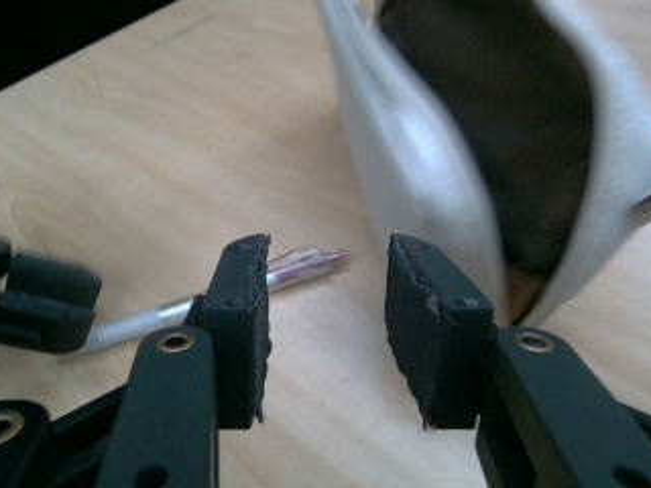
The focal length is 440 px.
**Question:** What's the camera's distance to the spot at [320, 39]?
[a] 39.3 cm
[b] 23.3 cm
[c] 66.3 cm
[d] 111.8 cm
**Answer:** a

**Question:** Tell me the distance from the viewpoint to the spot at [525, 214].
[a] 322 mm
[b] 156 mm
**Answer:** b

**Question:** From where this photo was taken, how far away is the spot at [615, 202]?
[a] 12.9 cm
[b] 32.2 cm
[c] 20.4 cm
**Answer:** a

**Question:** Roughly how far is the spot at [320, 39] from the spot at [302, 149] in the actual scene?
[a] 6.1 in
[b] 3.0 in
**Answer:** a

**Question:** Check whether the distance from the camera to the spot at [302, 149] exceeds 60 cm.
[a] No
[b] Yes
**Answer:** a

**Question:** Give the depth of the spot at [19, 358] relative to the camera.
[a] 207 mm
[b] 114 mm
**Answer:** a

